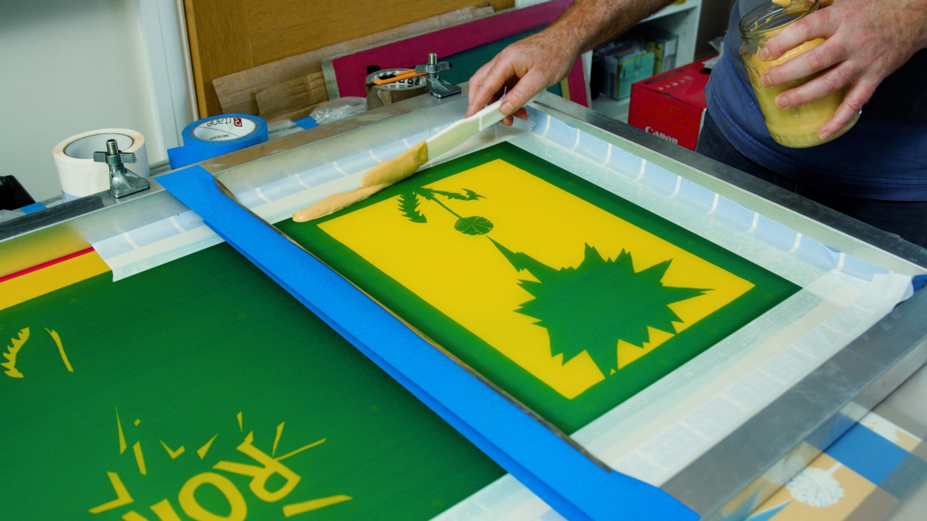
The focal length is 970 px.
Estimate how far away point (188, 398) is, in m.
0.848
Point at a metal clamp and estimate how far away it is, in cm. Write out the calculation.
Position in the image: (119, 171)
Opposite edges: (106, 140), (133, 193)
Apparent size = √((133 − 106)² + (193 − 140)²) = 59 px
Actual size ≈ 6.2 cm
Distance from the camera = focal length × actual size / apparent size = 970 × 6.2 / 59 = 101.9 cm
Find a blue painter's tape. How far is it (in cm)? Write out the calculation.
Position in the image: (217, 137)
Opposite edges: (168, 154), (265, 122)
Apparent size = √((265 − 168)² + (154 − 122)²) = 102 px
Actual size ≈ 12.5 cm
Distance from the camera = focal length × actual size / apparent size = 970 × 12.5 / 102 = 118.9 cm
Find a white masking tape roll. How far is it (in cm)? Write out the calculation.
Position in the image: (84, 165)
Opposite edges: (58, 174), (144, 142)
Apparent size = √((144 − 58)² + (174 − 142)²) = 92 px
Actual size ≈ 10.3 cm
Distance from the camera = focal length × actual size / apparent size = 970 × 10.3 / 92 = 108.6 cm
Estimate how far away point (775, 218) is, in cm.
101.7
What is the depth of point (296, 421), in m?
0.830
